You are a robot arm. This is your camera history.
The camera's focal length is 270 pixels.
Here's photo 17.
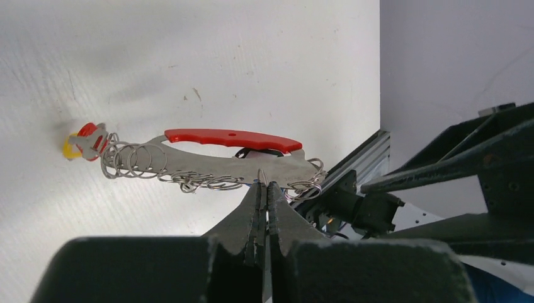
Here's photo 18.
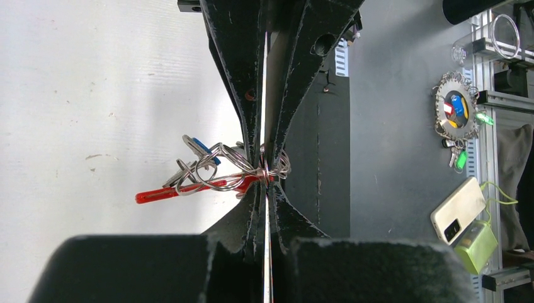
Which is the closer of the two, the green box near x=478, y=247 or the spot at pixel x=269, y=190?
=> spot at pixel x=269, y=190
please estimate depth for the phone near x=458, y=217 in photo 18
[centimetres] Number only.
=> 58.5
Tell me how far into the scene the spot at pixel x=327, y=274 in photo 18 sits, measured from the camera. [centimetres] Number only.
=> 3.1
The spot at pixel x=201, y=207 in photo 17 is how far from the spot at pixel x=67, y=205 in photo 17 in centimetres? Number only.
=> 14.7
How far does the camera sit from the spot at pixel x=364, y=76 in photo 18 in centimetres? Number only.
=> 51.3
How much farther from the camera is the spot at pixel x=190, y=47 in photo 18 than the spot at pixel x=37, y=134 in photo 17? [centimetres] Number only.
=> 15.9
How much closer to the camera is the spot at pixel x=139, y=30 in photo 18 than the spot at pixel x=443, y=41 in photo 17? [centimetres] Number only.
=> 17.2
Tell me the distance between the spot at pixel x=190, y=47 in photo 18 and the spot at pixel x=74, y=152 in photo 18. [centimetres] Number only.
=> 20.2
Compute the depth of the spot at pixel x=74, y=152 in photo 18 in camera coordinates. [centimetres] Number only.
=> 32.5
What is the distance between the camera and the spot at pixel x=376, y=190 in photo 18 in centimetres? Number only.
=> 51.0
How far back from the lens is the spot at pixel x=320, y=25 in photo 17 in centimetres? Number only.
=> 46.1
